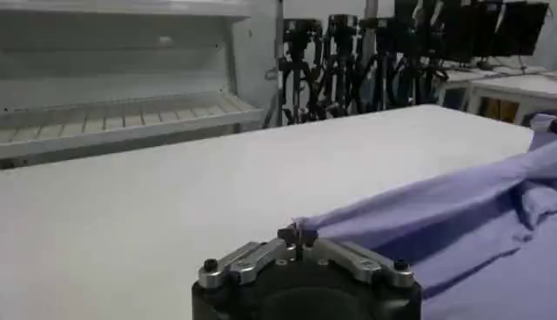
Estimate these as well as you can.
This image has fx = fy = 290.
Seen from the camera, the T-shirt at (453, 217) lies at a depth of 34.8 centimeters.
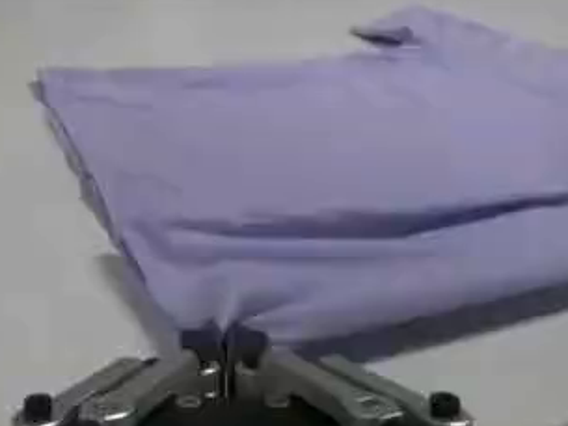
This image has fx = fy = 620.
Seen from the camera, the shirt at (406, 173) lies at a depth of 40.8 centimeters.
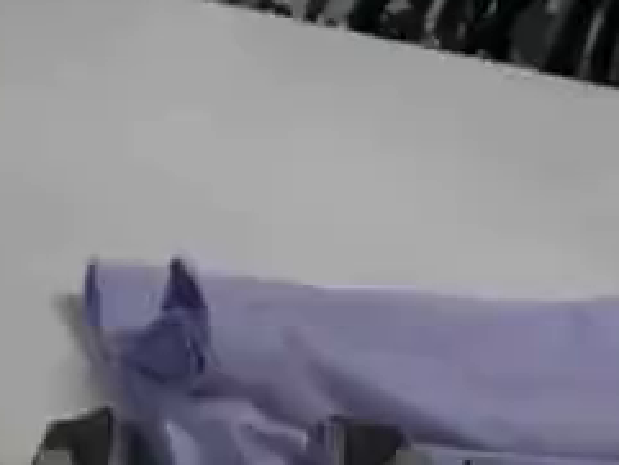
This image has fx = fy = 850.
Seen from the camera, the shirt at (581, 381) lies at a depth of 33.9 centimeters.
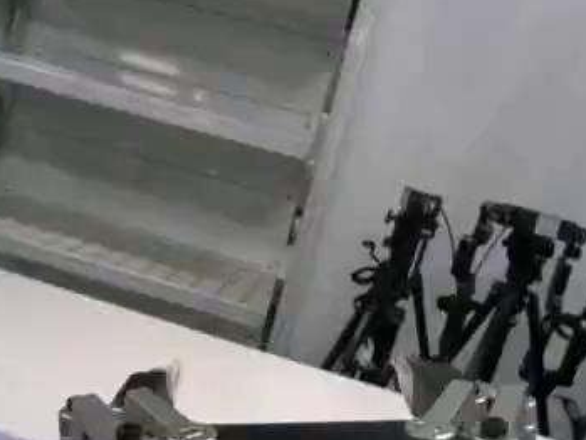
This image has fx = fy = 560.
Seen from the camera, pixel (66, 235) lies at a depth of 134.3 centimeters.
